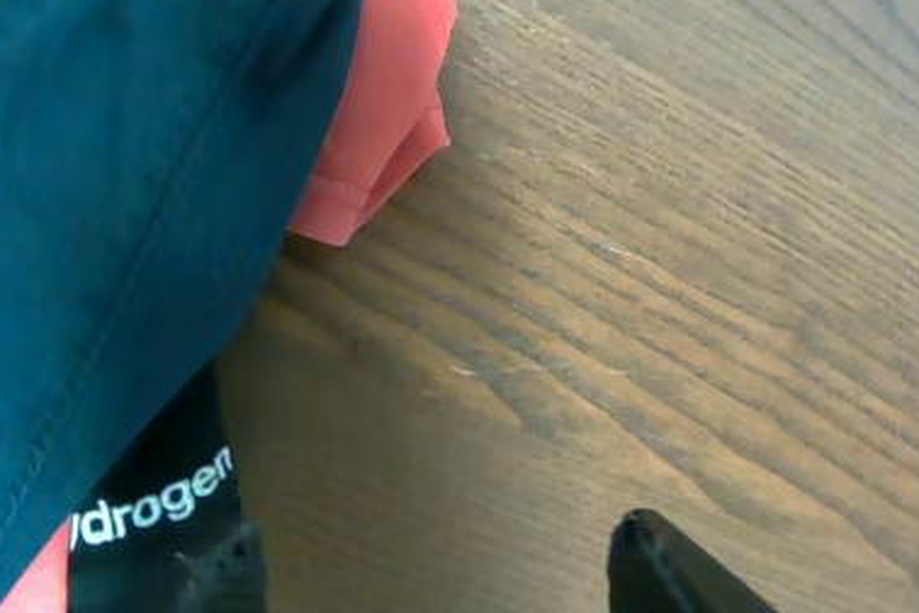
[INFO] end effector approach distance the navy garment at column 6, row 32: 11.3 cm
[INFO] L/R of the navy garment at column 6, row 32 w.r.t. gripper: left
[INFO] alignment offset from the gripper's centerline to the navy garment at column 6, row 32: left: 9.8 cm, up: 4.3 cm
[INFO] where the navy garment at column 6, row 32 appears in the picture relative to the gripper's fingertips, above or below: above
